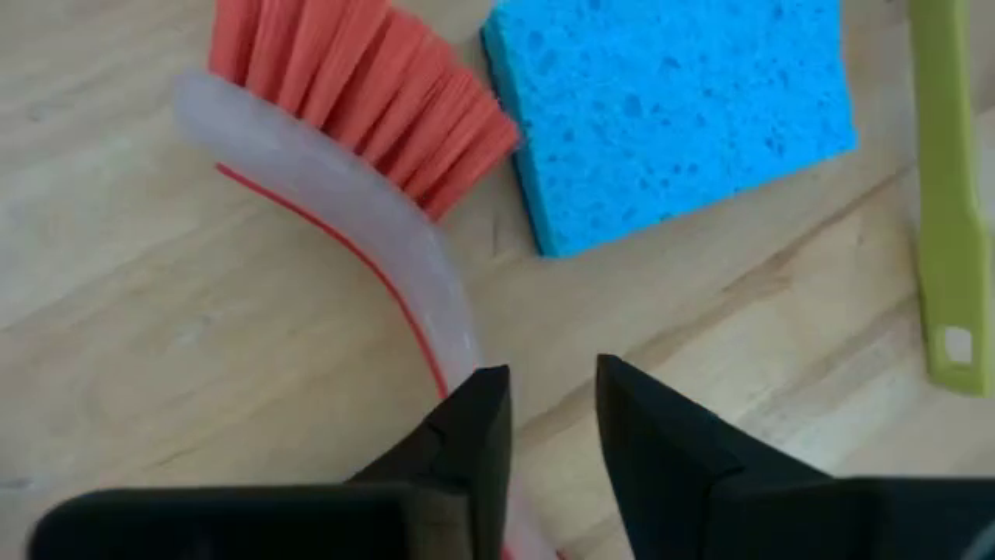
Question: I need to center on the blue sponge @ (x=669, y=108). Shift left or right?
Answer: Right, that's it.

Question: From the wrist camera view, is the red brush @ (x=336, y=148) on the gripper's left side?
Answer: Yep

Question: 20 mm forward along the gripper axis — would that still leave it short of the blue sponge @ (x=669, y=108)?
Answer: Yep

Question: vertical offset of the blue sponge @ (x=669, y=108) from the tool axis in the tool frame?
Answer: Go 54 mm up.

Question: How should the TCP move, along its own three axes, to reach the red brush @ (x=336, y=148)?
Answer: The gripper should go 43 mm left, 47 mm up and 6 mm forward.

